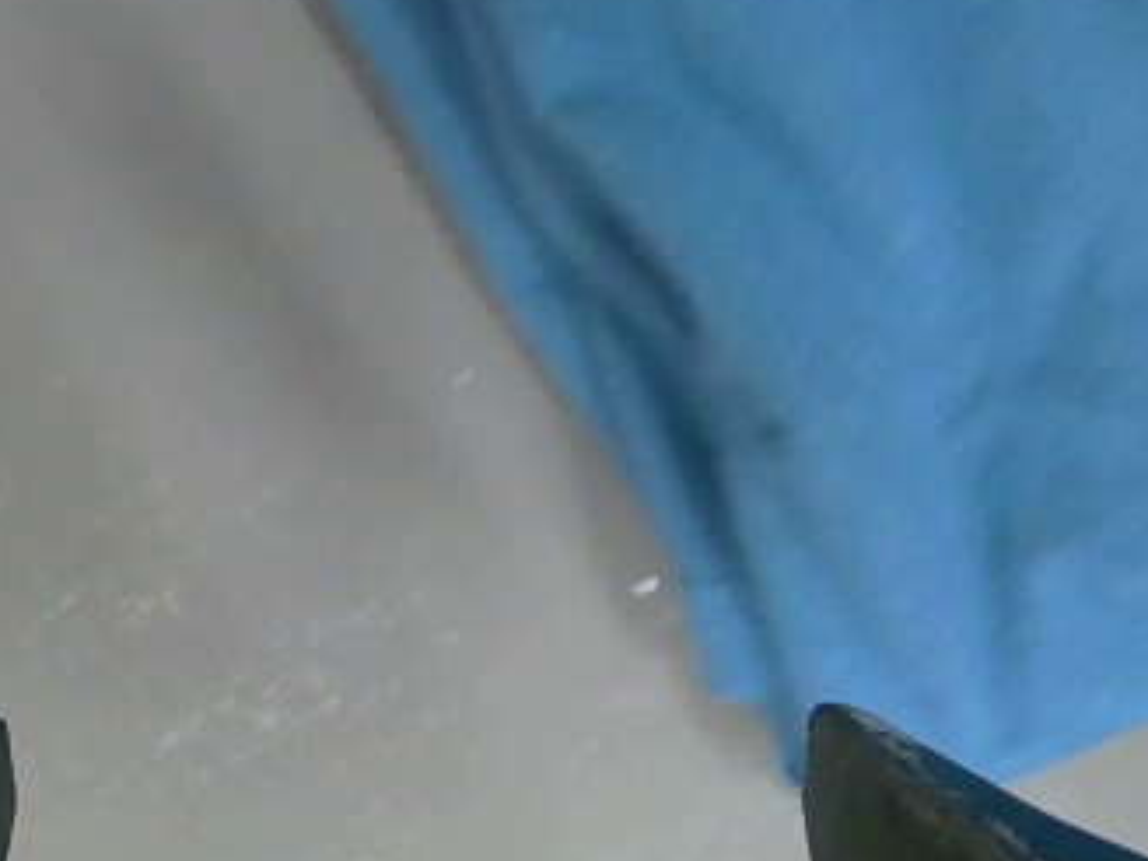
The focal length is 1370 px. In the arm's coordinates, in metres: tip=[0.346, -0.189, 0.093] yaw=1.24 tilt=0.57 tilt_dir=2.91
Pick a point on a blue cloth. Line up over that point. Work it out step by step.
Blue cloth: pixel (953, 124)
Spot straight below the gripper: (437, 543)
Gap right in the image ≈ 0.068 m
Gap up in the image ≈ 0.064 m
Image right, in the arm's axes = (cos(yaw), sin(yaw)) = (cos(1.24), sin(1.24)) = (0.325, 0.946)
Image up, in the arm's axes = (-sin(yaw), cos(yaw)) = (-0.946, 0.325)
Move = gap right · image right + gap up · image up = 0.068 · (0.325, 0.946) + 0.064 · (-0.946, 0.325) = (-0.038, 0.085) m
New position = tip + move = (0.346, -0.189) + (-0.038, 0.085) = (0.308, -0.104) m
Distance to move = √((-0.038)² + 0.085²) = 0.093 m
Lined up before the move (within 0.02 m)? 0.093 ≥ 0.02, so no
